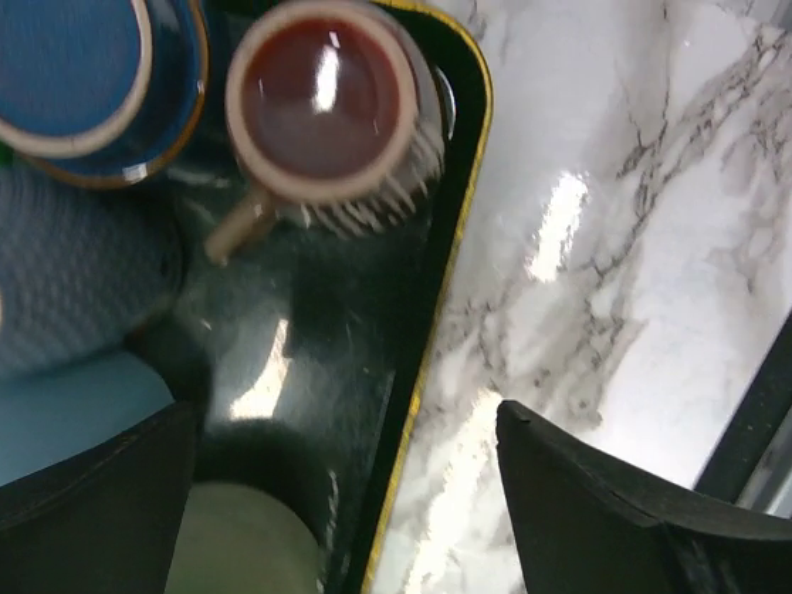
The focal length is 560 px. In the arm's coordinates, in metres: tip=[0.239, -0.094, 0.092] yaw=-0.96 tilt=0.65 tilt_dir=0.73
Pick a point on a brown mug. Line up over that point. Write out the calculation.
Brown mug: pixel (332, 110)
Spot straight below the gripper: (369, 349)
Error right in the image ≈ 0.000 m
Error up in the image ≈ 0.075 m
Image right, in the arm's axes = (cos(yaw), sin(yaw)) = (cos(-0.96), sin(-0.96)) = (0.574, -0.819)
Image up, in the arm's axes = (-sin(yaw), cos(yaw)) = (0.819, 0.574)
Move = error right × image right + error up × image up = 0.000 × (0.574, -0.819) + 0.075 × (0.819, 0.574) = (0.061, 0.043) m
New position = tip + move = (0.239, -0.094) + (0.061, 0.043) = (0.300, -0.051) m
Length of the move = √(0.061² + 0.043²) = 0.075 m
Already lined up (within 0.02 m)? 0.075 ≥ 0.02, so no
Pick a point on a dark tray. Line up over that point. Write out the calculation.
Dark tray: pixel (311, 330)
Spot straight below the gripper: (369, 349)
Error right in the image ≈ -0.024 m
Error up in the image ≈ 0.008 m
Image right, in the arm's axes = (cos(yaw), sin(yaw)) = (cos(-0.96), sin(-0.96)) = (0.574, -0.819)
Image up, in the arm's axes = (-sin(yaw), cos(yaw)) = (0.819, 0.574)
Move = error right × image right + error up × image up = -0.024 × (0.574, -0.819) + 0.008 × (0.819, 0.574) = (-0.007, 0.024) m
New position = tip + move = (0.239, -0.094) + (-0.007, 0.024) = (0.232, -0.070) m
Length of the move = √((-0.007)² + 0.024²) = 0.025 m
Already lined up (within 0.02 m)? 0.025 ≥ 0.02, so no
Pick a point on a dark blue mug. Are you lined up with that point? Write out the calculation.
Dark blue mug: pixel (102, 91)
Spot straight below the gripper: (369, 349)
Error right in the image ≈ -0.054 m
Error up in the image ≈ 0.082 m
Image right, in the arm's axes = (cos(yaw), sin(yaw)) = (cos(-0.96), sin(-0.96)) = (0.574, -0.819)
Image up, in the arm's axes = (-sin(yaw), cos(yaw)) = (0.819, 0.574)
Move = error right × image right + error up × image up = -0.054 × (0.574, -0.819) + 0.082 × (0.819, 0.574) = (0.036, 0.091) m
New position = tip + move = (0.239, -0.094) + (0.036, 0.091) = (0.275, -0.003) m
Length of the move = √(0.036² + 0.091²) = 0.098 m
Lined up (within 0.02 m)? 0.098 ≥ 0.02, so no
